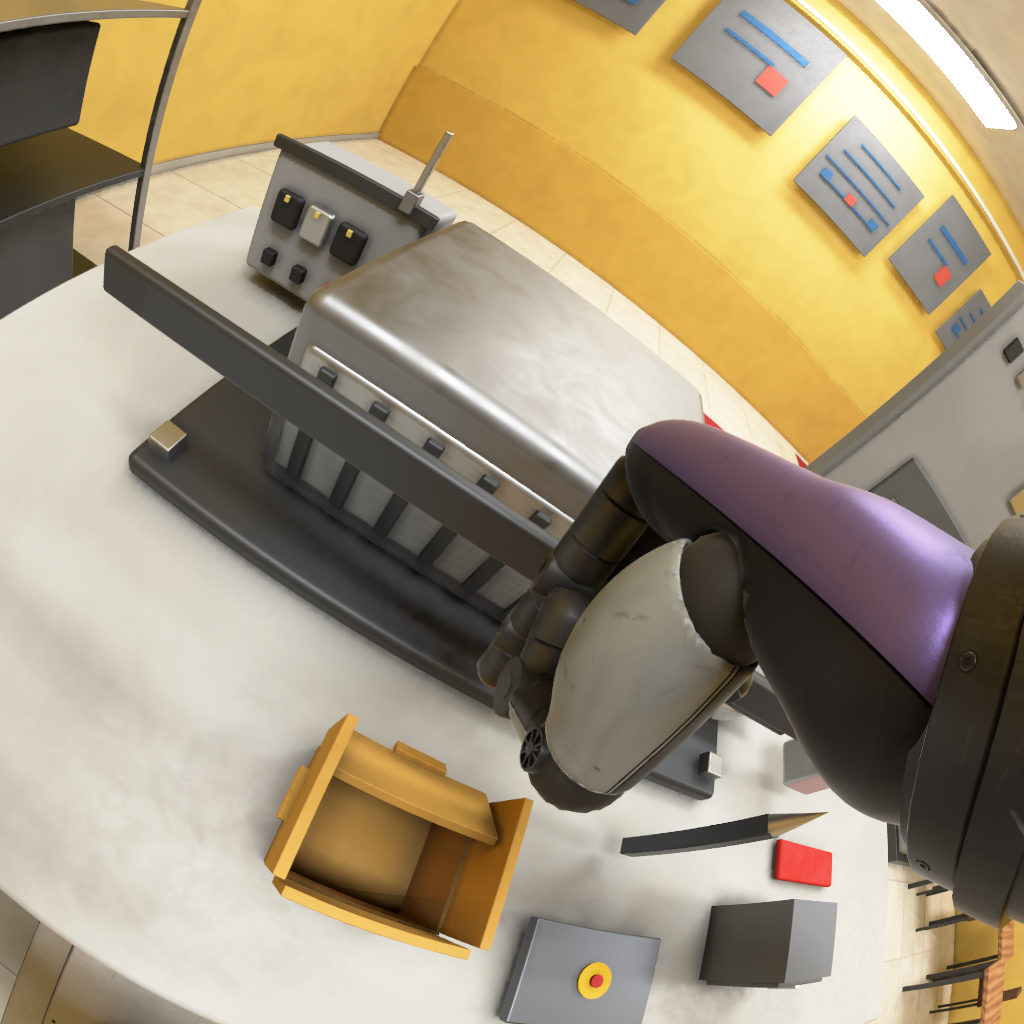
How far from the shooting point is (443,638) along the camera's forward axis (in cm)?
49.2

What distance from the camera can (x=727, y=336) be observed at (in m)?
4.552

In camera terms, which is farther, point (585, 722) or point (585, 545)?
point (585, 545)

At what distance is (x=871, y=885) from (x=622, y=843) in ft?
2.677

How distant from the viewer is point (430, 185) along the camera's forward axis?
3.777m

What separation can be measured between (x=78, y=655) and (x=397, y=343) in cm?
38.8

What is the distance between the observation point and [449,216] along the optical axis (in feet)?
1.992

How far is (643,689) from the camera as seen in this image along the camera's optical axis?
12.4 cm

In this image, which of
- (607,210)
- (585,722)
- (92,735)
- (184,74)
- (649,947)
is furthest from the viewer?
(607,210)

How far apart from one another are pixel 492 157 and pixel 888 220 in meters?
3.894

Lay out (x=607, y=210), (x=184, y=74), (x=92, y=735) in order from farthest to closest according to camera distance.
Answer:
(x=607, y=210) → (x=184, y=74) → (x=92, y=735)

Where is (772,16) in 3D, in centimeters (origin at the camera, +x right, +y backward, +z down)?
(223.8, -227.0, -425.7)

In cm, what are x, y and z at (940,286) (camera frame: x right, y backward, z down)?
(430.4, -328.2, -226.5)

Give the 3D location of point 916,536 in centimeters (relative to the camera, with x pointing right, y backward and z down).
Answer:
(8.4, -7.9, 0.5)

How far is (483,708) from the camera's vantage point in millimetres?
503

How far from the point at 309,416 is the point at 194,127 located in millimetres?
3376

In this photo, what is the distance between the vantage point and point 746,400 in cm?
494.1

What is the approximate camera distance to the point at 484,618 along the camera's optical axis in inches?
21.01

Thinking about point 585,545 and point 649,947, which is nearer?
point 585,545

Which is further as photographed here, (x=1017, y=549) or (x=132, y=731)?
(x=132, y=731)

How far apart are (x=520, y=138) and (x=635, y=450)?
5.014 metres

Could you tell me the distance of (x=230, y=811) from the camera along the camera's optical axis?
31.4 cm

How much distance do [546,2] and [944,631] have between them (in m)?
5.405
